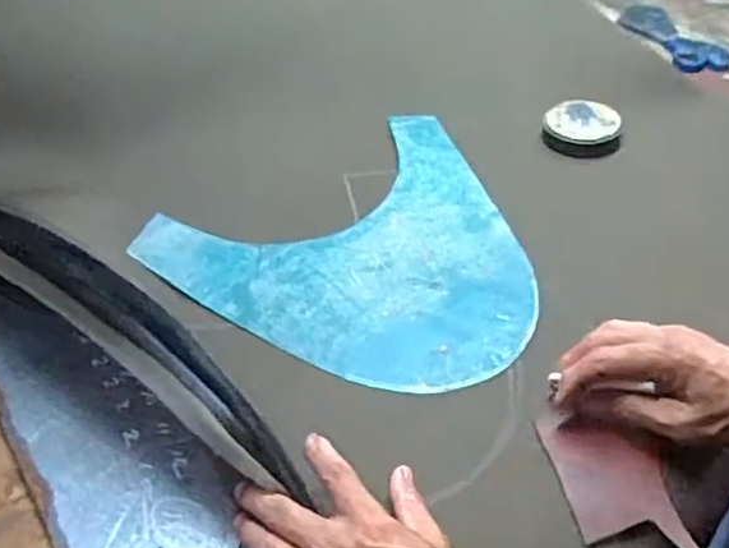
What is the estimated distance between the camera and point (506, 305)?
0.598 metres

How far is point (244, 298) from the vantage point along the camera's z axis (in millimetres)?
617

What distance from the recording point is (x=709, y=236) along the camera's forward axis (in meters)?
0.837

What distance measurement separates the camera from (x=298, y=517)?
427 mm

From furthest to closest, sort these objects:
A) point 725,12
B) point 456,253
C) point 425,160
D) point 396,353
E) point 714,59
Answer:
point 725,12 → point 714,59 → point 425,160 → point 456,253 → point 396,353

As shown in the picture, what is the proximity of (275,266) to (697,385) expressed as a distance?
34.9 cm

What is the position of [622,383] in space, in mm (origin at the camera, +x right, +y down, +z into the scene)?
(165, 70, 473)

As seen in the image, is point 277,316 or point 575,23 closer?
point 277,316

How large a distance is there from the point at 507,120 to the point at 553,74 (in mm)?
88

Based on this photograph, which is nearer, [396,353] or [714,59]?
[396,353]

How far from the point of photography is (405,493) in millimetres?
462

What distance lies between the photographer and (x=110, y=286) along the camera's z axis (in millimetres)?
511

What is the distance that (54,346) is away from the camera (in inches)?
23.57

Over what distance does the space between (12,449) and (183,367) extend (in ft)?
0.536

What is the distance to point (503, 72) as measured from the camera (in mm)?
998

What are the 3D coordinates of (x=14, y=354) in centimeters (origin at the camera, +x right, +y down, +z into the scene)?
(-28.5, 6.5, 59.5)

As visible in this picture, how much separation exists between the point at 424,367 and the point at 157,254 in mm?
264

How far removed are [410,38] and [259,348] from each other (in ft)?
1.964

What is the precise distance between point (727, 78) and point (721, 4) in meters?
0.234

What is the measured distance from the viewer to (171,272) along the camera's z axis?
2.107 feet

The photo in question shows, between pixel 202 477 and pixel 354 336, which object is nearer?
pixel 202 477

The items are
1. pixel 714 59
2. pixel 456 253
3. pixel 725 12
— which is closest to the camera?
pixel 456 253

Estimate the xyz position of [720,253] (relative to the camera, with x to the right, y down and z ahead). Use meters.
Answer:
(0.404, -0.023, 0.836)
